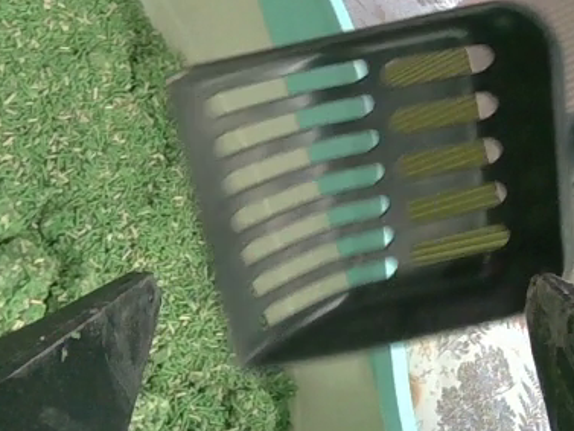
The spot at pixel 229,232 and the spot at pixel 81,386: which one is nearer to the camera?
The spot at pixel 81,386.
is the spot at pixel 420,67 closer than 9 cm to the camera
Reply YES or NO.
NO.
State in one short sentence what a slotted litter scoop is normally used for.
It is used to sift waste and clumps out of a pet's litter.
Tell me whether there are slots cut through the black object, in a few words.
Yes, there are slots.
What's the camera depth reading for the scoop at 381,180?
20.9 cm.
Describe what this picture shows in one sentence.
A black slotted scoop is held between two dark gripper fingers, beside a layer of small green pellets.
